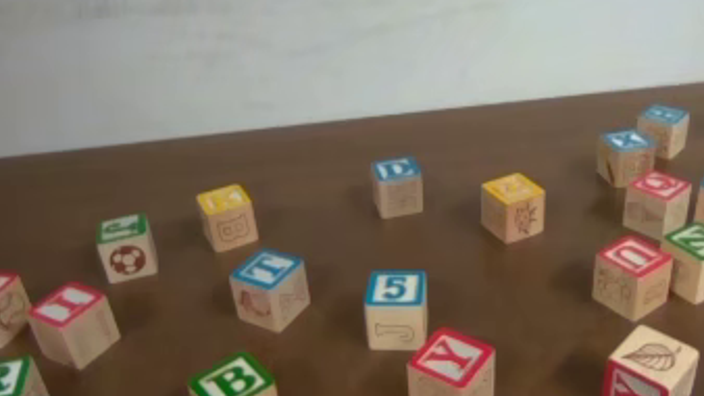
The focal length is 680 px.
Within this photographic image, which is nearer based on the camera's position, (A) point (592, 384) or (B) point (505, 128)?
(A) point (592, 384)

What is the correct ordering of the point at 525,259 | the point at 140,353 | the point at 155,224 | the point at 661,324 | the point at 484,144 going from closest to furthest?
the point at 661,324, the point at 140,353, the point at 525,259, the point at 155,224, the point at 484,144

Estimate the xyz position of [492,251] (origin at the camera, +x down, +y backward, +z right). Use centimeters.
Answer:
(3.4, -42.4, 9.0)

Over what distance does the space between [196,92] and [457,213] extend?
27.3 centimetres

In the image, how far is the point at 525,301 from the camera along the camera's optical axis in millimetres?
378

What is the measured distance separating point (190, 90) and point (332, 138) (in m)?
0.132

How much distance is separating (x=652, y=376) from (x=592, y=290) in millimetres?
94

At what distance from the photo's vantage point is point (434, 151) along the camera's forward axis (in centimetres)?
55.3

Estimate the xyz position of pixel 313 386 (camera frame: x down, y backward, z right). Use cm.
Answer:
(9.4, -34.0, -1.8)

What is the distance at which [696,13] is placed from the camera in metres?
0.596

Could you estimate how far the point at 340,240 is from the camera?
452 millimetres

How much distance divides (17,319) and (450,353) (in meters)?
0.251

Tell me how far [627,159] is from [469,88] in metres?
0.195

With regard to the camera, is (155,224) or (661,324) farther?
(155,224)

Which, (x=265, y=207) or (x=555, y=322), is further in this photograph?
(x=265, y=207)

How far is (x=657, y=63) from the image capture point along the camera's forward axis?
618 millimetres

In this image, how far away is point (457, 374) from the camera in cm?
29.4

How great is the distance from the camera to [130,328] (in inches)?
15.63

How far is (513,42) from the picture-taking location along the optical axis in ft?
1.974

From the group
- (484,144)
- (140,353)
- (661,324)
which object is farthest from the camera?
(484,144)

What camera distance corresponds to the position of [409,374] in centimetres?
30.6

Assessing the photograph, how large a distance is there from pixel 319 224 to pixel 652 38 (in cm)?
37.0

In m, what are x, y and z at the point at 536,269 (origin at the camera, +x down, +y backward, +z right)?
(0.043, -0.402, 0.112)
